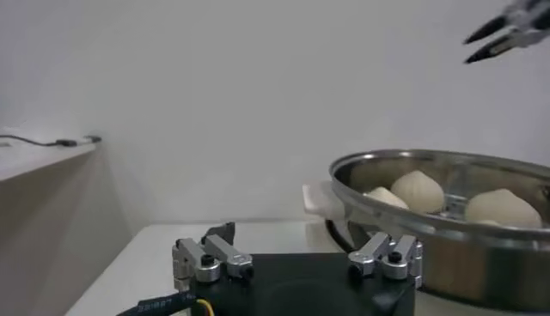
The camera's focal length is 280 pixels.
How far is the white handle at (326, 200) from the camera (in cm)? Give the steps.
True size: about 4.0 cm
Edge pixels: (304, 204), (338, 199)
Size in pixels = sqrt((338 - 304)^2 + (204 - 199)^2) = 34 px
Distance = focal length * true size / size in pixels = 280 * 4.0 / 34 = 32.9 cm
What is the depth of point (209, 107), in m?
0.645
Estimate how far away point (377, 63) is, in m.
0.627
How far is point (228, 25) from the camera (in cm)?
60.3
